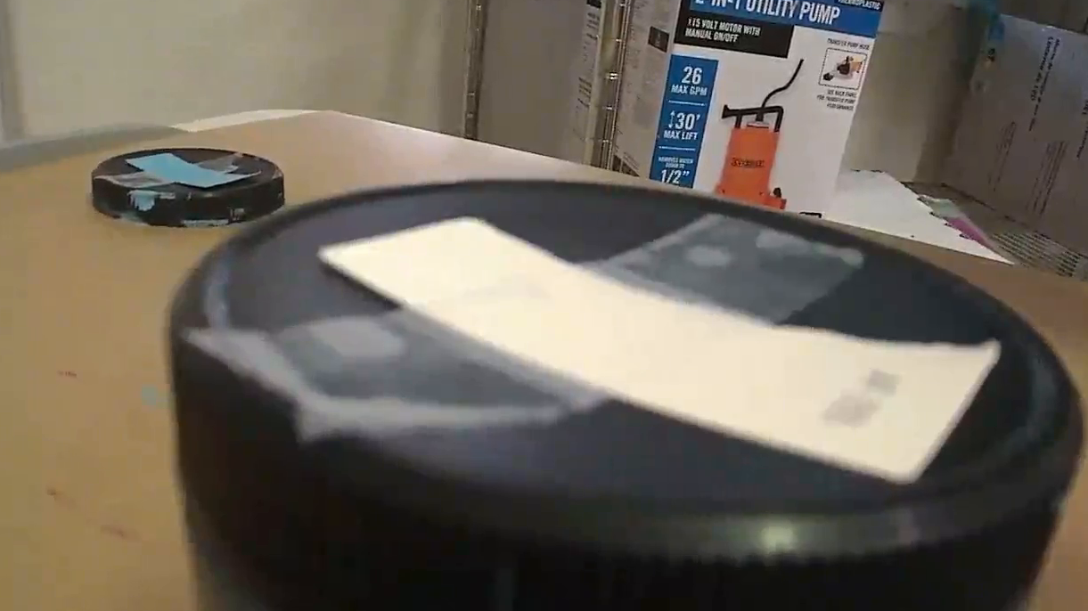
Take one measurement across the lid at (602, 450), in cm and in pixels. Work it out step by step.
Physical size ≈ 6.0 cm
Endpoints: (177, 425), (1070, 479)
Size in the image = √((1070 − 177)² + (479 − 425)²) = 895 px
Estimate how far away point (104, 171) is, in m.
0.310
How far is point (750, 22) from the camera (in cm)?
71.3
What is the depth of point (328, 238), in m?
0.073
